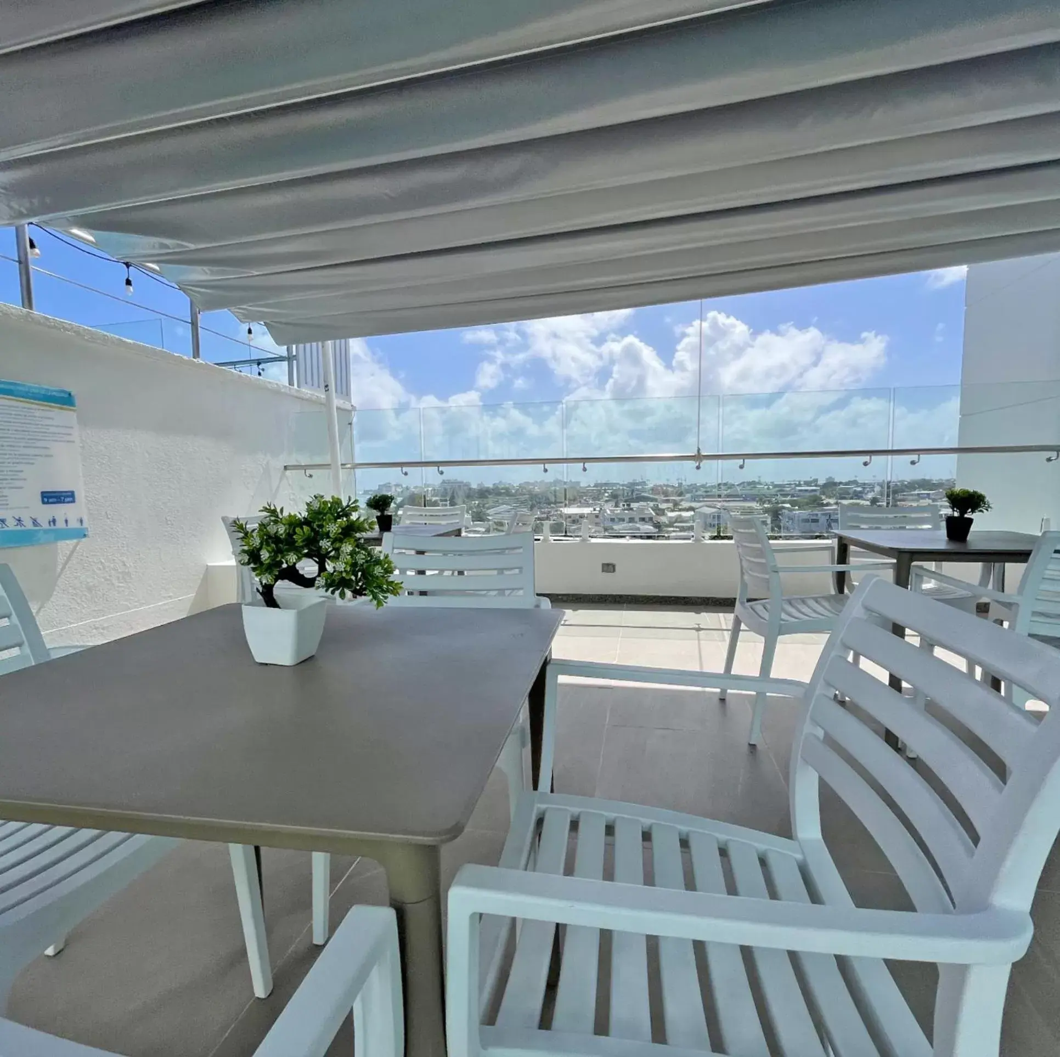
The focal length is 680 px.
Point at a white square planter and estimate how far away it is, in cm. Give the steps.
Pixel: (285, 629)
Edge pixels: (247, 645), (327, 611)
Size in pixels = √((327 − 247)² + (645 − 611)²) = 87 px
Actual size ≈ 13.6 cm
Distance = focal length × actual size ÷ size in pixels = 680 × 13.6 ÷ 87 = 106.3 cm
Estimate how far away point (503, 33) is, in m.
1.275
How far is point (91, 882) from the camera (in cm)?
93.9
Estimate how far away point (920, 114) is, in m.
1.470
